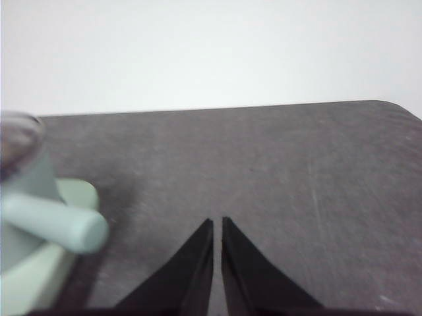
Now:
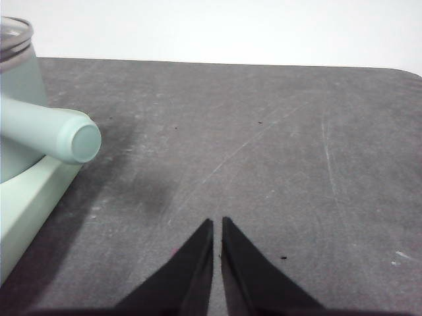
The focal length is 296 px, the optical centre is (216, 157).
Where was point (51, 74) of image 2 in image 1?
[54, 133]
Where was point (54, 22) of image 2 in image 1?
[55, 84]
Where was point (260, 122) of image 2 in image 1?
[251, 169]
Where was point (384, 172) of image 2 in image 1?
[368, 213]
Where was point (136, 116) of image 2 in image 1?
[135, 172]
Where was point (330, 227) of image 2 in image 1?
[319, 276]
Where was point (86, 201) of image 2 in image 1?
[94, 267]
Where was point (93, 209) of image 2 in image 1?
[100, 275]
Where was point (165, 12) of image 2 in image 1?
[158, 67]
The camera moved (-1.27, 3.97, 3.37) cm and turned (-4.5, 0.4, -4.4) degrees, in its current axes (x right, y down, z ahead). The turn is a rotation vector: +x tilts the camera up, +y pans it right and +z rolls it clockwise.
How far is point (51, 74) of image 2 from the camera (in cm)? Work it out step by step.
Same point in image 1: (54, 133)
Lens distortion: small
Corrected for the turn = (54, 133) rotated by (4.5, -0.4, 4.4) degrees = (53, 97)
Disparity in y = 97 - 74 = 23 px
Pixels from centre = 97 - 157 = -60 px
Depth = (focal length * move down - pixels from centre * move ahead) / disparity = (296 * 3.97 - (-60) * 3.37) / 23 = (1175.12 - (-202.2)) / 23 = 1377.32 / 23 = 59.9 cm
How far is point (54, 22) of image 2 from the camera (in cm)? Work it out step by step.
Same point in image 1: (55, 84)
Lens distortion: small
Corrected for the turn = (55, 84) rotated by (4.5, -0.4, 4.4) degrees = (55, 46)
Disparity in y = 46 - 22 = 24 px
Pixels from centre = 46 - 157 = -111 px
Depth = (focal length * move down - pixels from centre * move ahead) / disparity = (296 * 3.97 - (-111) * 3.37) / 24 = (1175.12 - (-374.07)) / 24 = 1549.19 / 24 = 64.5 cm
